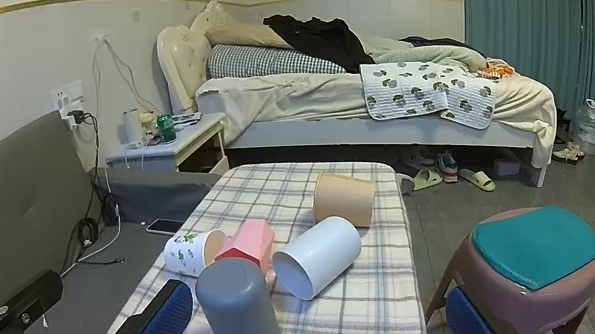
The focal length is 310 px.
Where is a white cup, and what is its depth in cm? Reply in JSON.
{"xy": [318, 256], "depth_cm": 34.8}
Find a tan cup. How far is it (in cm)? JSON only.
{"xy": [344, 197], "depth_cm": 45.1}
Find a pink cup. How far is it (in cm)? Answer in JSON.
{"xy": [246, 241], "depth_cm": 37.8}
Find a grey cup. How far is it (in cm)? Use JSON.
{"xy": [237, 311], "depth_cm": 25.0}
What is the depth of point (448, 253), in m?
1.130
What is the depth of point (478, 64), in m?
1.562
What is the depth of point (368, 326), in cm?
32.1
